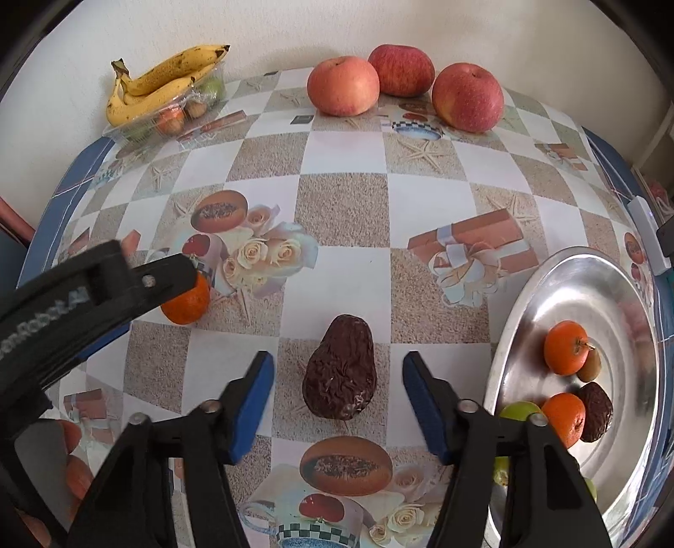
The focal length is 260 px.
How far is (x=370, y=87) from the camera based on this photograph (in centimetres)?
18.5

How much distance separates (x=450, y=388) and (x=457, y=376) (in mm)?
62

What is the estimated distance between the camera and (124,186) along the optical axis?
22.0 centimetres

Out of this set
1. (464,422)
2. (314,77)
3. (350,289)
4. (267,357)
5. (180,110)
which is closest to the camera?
(464,422)

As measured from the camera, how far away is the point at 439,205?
0.168m

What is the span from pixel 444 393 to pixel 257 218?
164 mm

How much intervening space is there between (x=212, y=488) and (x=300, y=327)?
0.371 ft

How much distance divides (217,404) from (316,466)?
8.5 cm

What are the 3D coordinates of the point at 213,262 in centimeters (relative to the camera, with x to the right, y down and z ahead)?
(-8.8, -1.9, 17.2)

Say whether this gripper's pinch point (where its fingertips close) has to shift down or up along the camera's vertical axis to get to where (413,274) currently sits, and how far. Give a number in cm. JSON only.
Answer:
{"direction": "up", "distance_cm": 4.6}

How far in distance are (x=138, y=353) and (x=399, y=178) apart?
241 millimetres

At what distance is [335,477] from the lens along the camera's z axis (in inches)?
4.75

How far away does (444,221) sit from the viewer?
0.165m

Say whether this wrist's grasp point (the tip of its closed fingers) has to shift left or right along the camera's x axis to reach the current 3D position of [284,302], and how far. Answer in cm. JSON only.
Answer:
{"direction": "left", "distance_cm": 3.3}

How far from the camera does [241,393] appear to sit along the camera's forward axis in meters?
0.083

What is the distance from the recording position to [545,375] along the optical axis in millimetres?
127

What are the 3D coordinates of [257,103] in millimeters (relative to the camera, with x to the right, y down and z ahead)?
(-97, -230, 250)

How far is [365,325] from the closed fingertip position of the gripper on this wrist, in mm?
24

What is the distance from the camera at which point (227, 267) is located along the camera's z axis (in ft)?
0.556

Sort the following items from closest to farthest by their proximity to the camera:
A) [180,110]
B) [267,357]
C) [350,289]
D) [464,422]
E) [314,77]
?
[464,422], [267,357], [350,289], [314,77], [180,110]

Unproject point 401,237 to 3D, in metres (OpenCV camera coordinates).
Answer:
(0.043, -0.035, 0.165)

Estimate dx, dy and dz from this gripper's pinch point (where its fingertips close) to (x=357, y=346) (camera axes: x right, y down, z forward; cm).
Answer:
(1.0, -0.9, -0.4)

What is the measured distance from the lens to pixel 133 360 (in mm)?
151

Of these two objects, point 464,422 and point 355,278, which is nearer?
point 464,422

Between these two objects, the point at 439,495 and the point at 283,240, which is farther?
the point at 283,240

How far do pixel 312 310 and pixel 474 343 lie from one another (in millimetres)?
103

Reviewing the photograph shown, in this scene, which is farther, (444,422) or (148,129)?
(148,129)
